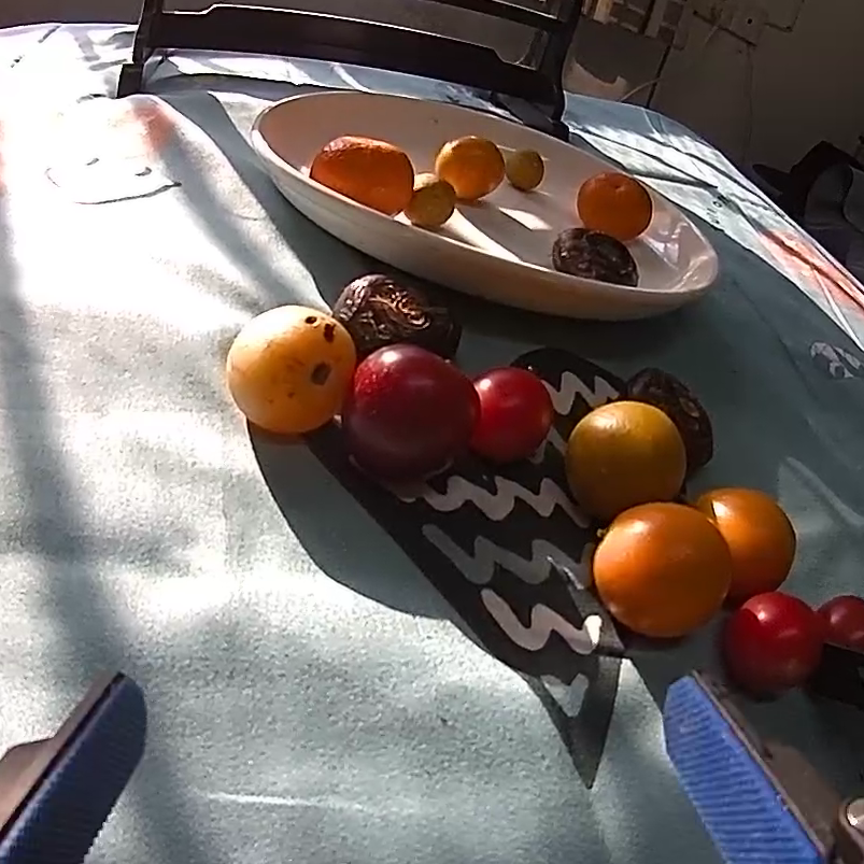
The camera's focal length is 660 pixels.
- Does the right side of the frame lie nearer to the yellow fruit seen at [292, 357] than the left side does?
(A) no
(B) yes
- (A)
- In image pixel coordinates, with x growing rightward, does the dark fruit seen at [411, 410] have a larger x value than the red tomato seen at [776, 634]?
(A) no
(B) yes
- (A)
- Would the NumPy slice img[:, :img.shape[1] // 2] include the red tomato seen at [776, 634]?
(A) no
(B) yes
- (A)
